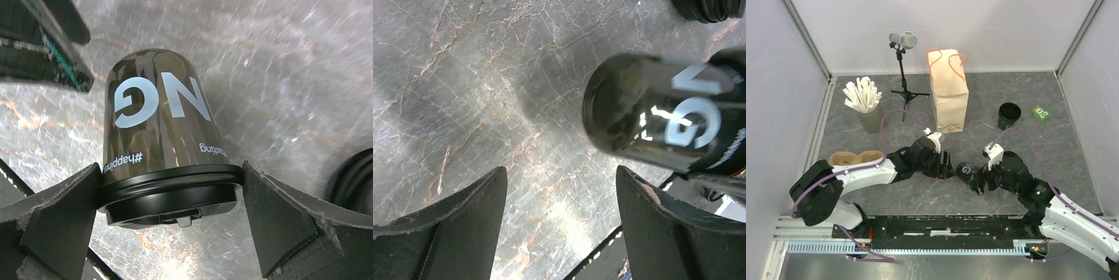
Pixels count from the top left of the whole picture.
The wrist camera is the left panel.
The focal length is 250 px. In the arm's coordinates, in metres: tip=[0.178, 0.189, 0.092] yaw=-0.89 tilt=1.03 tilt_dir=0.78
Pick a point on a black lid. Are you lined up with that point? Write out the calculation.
Black lid: at (169, 189)
Where the gripper would land if it went straight down: (171, 169)
Error right in the picture ≈ 0.006 m
Error up in the picture ≈ -0.010 m
Picture right, in the arm's axes = (cos(yaw), sin(yaw)) = (cos(-0.89), sin(-0.89)) = (0.629, -0.777)
Picture up, in the arm's axes = (-sin(yaw), cos(yaw)) = (0.777, 0.629)
Move = error right × picture right + error up × picture up = 0.006 × (0.629, -0.777) + (-0.010) × (0.777, 0.629) = (-0.004, -0.011) m
New position = tip + move = (0.178, 0.189) + (-0.004, -0.011) = (0.174, 0.178) m
Length of the move = √((-0.004)² + (-0.011)²) = 0.012 m
Lined up (within 0.02 m)? 0.012 < 0.02, so yes
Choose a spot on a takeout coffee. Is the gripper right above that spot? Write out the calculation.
Takeout coffee: at (159, 117)
Where the gripper would land if it went straight down: (171, 169)
Error right in the picture ≈ -0.002 m
Error up in the picture ≈ 0.026 m
Picture right, in the arm's axes = (cos(yaw), sin(yaw)) = (cos(-0.89), sin(-0.89)) = (0.629, -0.777)
Picture up, in the arm's axes = (-sin(yaw), cos(yaw)) = (0.777, 0.629)
Move = error right × picture right + error up × picture up = -0.002 × (0.629, -0.777) + 0.026 × (0.777, 0.629) = (0.019, 0.018) m
New position = tip + move = (0.178, 0.189) + (0.019, 0.018) = (0.197, 0.207) m
Length of the move = √(0.019² + 0.018²) = 0.026 m
Lined up (within 0.02 m)? 0.026 ≥ 0.02, so no
